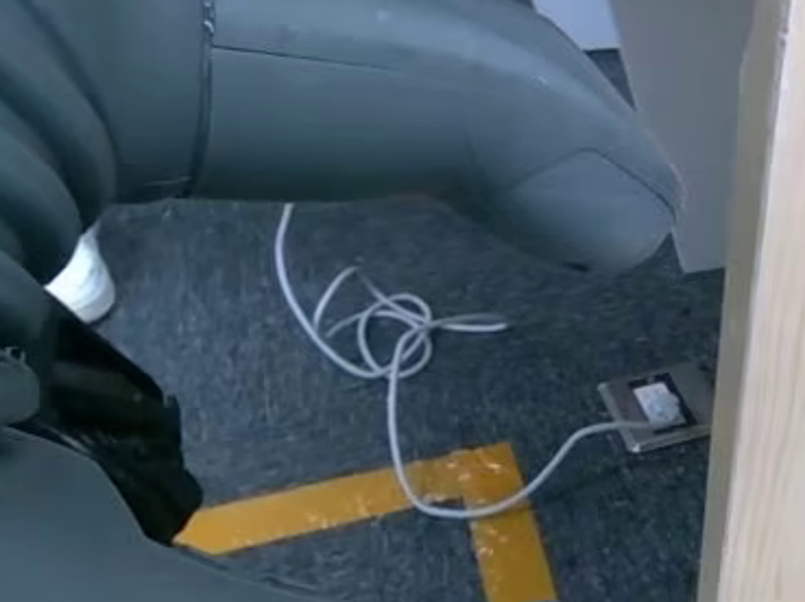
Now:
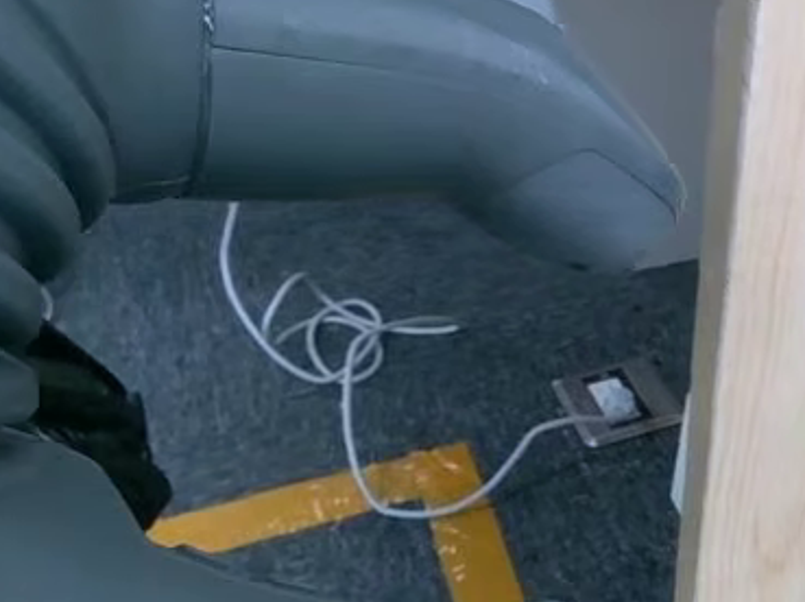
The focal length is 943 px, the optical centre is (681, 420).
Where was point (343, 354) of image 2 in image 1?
[392, 349]
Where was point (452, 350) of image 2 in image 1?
[500, 348]
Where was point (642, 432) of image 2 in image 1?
[686, 439]
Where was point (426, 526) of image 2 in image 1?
[466, 526]
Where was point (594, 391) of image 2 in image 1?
[639, 396]
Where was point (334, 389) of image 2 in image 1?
[382, 384]
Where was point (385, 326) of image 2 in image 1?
[434, 322]
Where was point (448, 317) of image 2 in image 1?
[497, 315]
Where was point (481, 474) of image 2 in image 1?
[522, 475]
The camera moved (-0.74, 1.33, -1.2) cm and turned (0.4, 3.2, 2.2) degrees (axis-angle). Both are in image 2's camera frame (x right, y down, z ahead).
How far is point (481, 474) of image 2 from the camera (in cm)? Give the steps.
In image 1: (522, 475)
Lens distortion: small
With the camera's turn undone = (522, 475) rotated by (-0.4, -3.2, -2.2) degrees = (470, 489)
Parallax in y = 489 − 474 = 15 px
Pixels from centre = 489 − 420 = 69 px
Depth = (focal length × move down − pixels from centre × move ahead) / parallax = (943 × 1.33 − 69 × (-1.2)) / 15 = (1254.19 − (-82.8)) / 15 = 1336.99 / 15 = 89.1 cm
